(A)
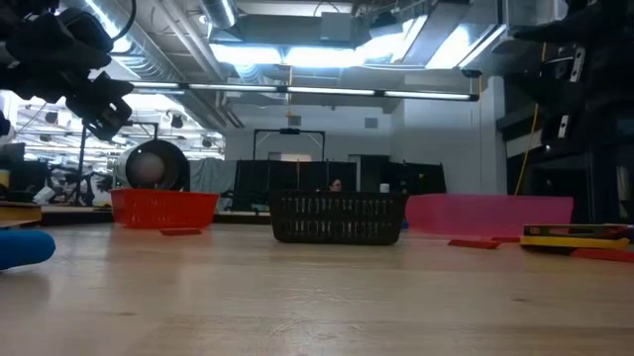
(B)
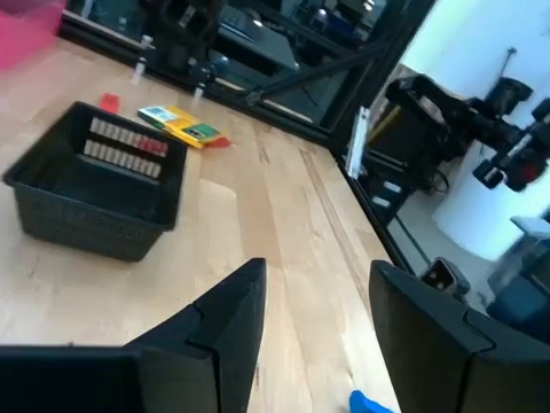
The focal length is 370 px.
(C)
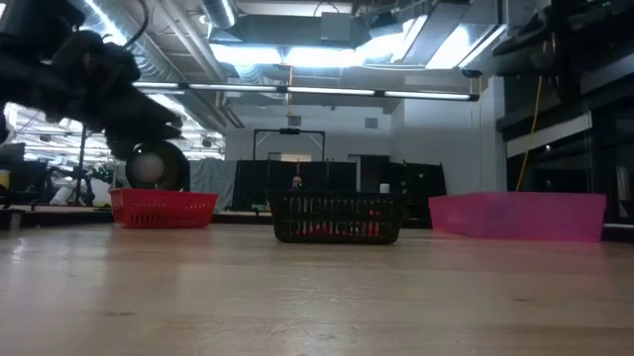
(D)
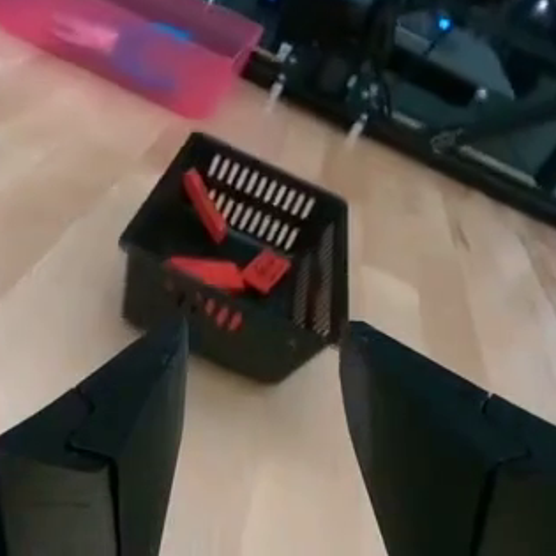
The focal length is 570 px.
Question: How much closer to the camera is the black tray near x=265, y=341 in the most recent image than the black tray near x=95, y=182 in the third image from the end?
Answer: 9.3 cm

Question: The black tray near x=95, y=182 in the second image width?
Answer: approximately 11.5 cm

